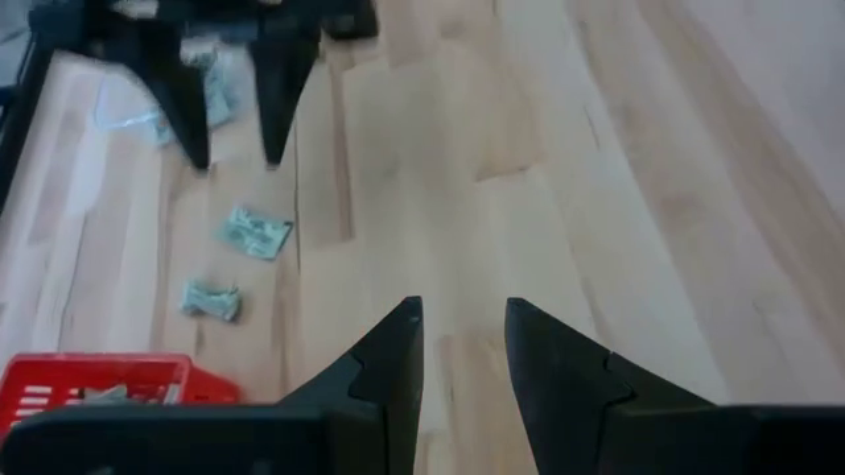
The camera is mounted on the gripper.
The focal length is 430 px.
- required lateral move for the red basket at (45, 380): Left
- Image vertical correction to aim the jaws at the red basket at (45, 380): Down
- forward distance from the jaw tips along the gripper's axis to the red basket at (45, 380): 0.13 m
